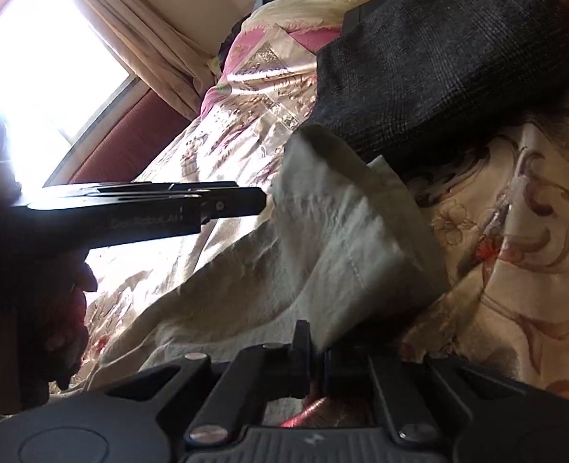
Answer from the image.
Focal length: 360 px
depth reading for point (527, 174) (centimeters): 12
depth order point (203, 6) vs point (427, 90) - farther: point (203, 6)
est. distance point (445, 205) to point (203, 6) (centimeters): 239
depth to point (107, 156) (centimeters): 207
